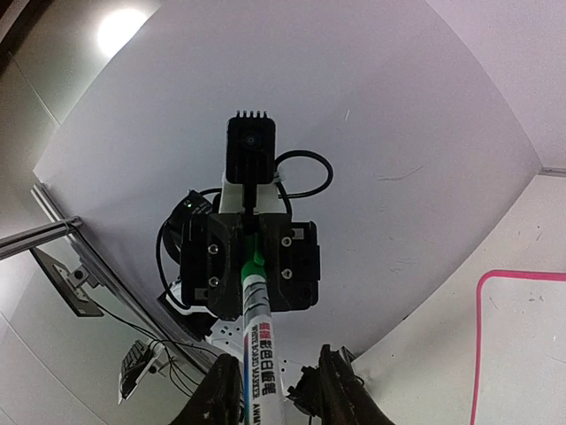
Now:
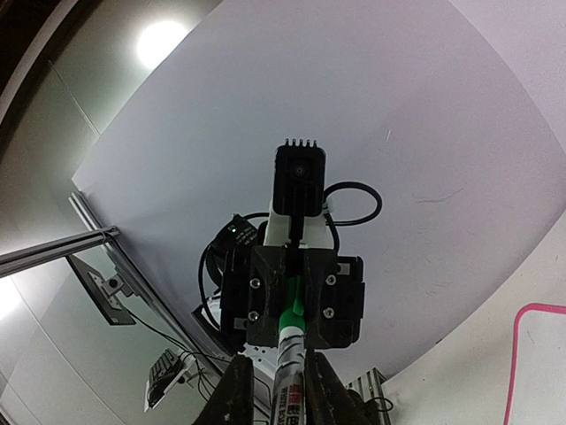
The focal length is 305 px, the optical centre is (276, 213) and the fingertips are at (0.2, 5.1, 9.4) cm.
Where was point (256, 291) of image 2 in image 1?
[215, 257]
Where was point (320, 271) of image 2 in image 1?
[276, 231]
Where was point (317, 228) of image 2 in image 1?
[270, 197]
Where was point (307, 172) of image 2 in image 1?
[258, 141]
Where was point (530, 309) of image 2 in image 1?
[491, 276]
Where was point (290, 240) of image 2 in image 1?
[244, 208]
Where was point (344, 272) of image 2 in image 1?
[298, 237]
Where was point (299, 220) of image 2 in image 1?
[252, 189]
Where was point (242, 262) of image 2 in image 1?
[199, 231]
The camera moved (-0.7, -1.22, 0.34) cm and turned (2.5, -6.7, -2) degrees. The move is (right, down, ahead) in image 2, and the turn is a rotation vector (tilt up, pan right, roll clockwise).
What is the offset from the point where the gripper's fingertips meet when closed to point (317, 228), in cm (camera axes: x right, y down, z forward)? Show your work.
In image 1: (270, 197)
Lens distortion: small
Corrected for the turn = (270, 197) rotated by (-2.5, 6.7, 2) degrees = (306, 211)
Disparity in y = 211 − 228 = -17 px
Pixels from centre = 211 − 213 = -2 px
Depth = (focal length × move down − pixels from centre × move ahead) / disparity = (305 × (-1.22) − (-2) × 0.34) / (-17) = (-372.1 − (-0.68)) / (-17) = -371.42 / (-17) = 21.8 cm
Right of the camera = (x − centre x) × depth / focal length = (317 − 276) × 21.8 / 305 = 2.9 cm
Down from the camera = (y − centre y) × depth / focal length = (228 − 213) × 21.8 / 305 = 1.1 cm
From the fingertips = (right, down, depth) − fingertips = (2.9, 1.1, 21.8) − (0.2, 5.1, 9.4) = (2.7, -4.0, 12.4) cm
Would closing now pinch that exact spot? no
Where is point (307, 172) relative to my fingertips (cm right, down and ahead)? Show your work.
In image 1: (258, 141)
Lens distortion: small
Corrected for the turn = (258, 141) rotated by (-2.5, 6.7, 2) degrees = (296, 155)
Disparity in y = 155 − 172 = -17 px
Pixels from centre = 155 − 213 = -58 px
Depth = (focal length × move down − pixels from centre × move ahead) / disparity = (305 × (-1.22) − (-58) × 0.34) / (-17) = (-372.1 − (-19.72)) / (-17) = -352.38 / (-17) = 20.7 cm
Right of the camera = (x − centre x) × depth / focal length = (307 − 276) × 20.7 / 305 = 2.1 cm
Down from the camera = (y − centre y) × depth / focal length = (172 − 213) × 20.7 / 305 = -2.8 cm
From the fingertips = (right, down, depth) − fingertips = (2.1, -2.8, 20.7) − (0.2, 5.1, 9.4) = (1.9, -7.9, 11.3) cm
Would closing now pinch that exact spot? no
